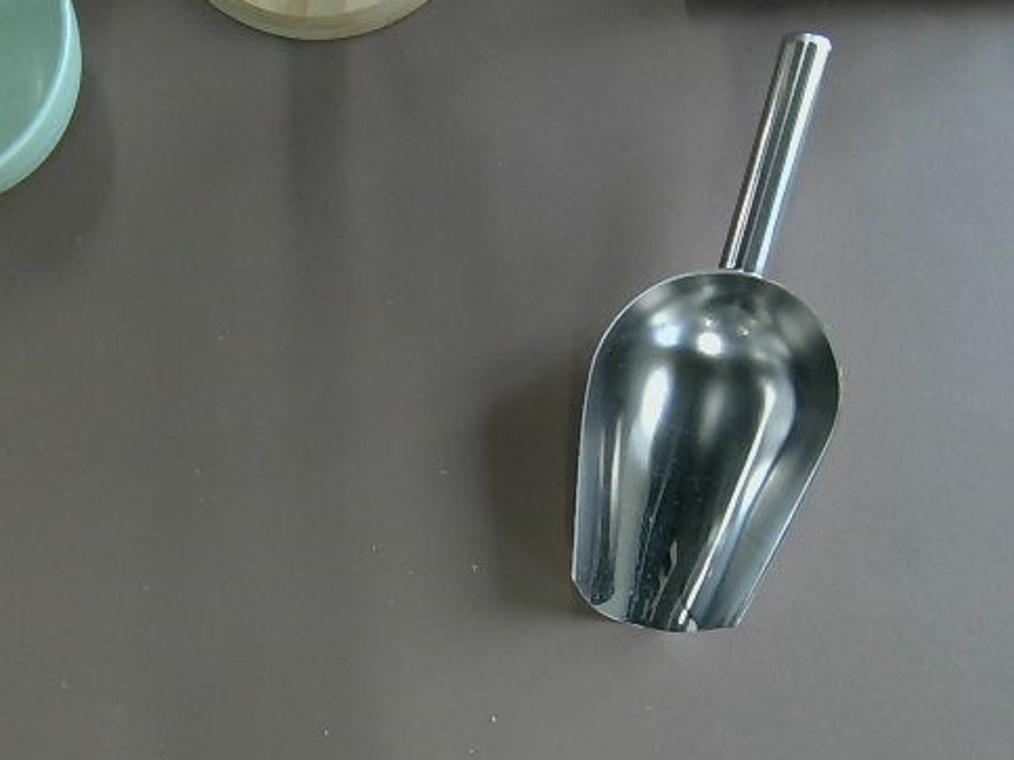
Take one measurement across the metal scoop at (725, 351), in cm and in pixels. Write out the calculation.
Physical size ≈ 23.7 cm
Edges: (635, 623), (829, 43)
Apparent size = √((829 - 635)² + (623 - 43)²) = 612 px
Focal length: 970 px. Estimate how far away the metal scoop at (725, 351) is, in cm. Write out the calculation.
Depth = focal length × physical size / apparent size = 970 × 23.7 / 612 = 37.6 cm
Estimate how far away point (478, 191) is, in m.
0.423
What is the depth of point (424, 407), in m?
0.416
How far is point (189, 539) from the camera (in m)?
0.414
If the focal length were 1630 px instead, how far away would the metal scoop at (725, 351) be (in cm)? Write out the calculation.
Depth = focal length × physical size / apparent size = 1630 × 23.7 / 612 = 63.1 cm
